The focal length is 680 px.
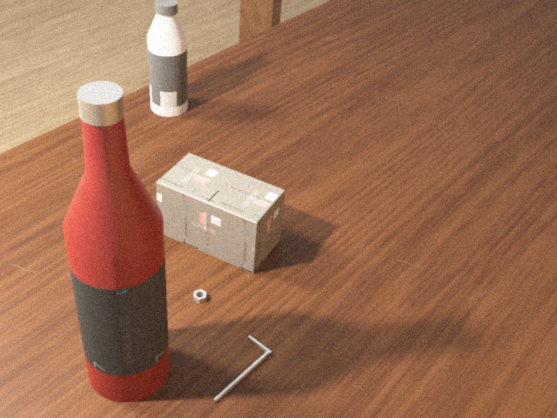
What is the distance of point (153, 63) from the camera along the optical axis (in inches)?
36.77

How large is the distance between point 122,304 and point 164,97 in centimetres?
48.6

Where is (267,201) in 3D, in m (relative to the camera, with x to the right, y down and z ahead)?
(-0.012, -0.008, 0.735)

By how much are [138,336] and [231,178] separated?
9.67 inches

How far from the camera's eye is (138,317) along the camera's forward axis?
0.554 meters

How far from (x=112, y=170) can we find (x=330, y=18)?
0.884 meters

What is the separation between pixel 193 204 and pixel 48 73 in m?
2.256

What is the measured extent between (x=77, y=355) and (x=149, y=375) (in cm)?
9.1

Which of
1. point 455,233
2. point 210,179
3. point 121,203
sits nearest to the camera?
point 121,203

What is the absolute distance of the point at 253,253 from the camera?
2.417 ft

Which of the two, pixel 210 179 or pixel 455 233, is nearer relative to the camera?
pixel 210 179

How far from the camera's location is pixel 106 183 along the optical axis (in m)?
0.485

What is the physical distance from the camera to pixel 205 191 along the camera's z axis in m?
0.741

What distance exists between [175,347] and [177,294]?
0.070 m

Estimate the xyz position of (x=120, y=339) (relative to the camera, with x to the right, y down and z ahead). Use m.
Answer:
(-0.130, 0.107, 0.563)

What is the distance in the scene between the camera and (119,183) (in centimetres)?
48.9

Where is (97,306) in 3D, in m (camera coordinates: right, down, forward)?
(-0.143, 0.077, 0.540)

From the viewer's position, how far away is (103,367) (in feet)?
1.938

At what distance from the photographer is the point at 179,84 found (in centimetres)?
95.7

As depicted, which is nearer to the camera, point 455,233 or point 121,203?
point 121,203

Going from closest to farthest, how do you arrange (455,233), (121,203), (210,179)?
(121,203) < (210,179) < (455,233)

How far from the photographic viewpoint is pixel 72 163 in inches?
34.77
